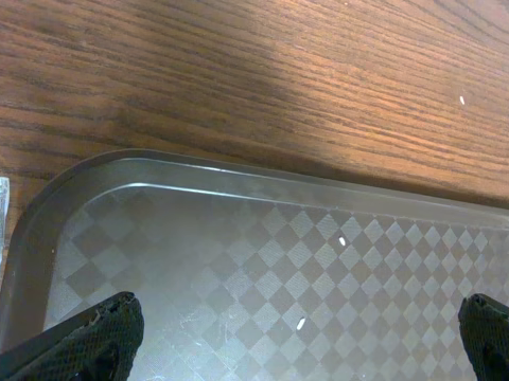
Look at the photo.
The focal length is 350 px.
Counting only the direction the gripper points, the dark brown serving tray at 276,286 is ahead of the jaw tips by 82mm.
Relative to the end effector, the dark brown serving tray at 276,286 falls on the left.
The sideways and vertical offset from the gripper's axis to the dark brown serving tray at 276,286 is 13mm to the left and 63mm down.
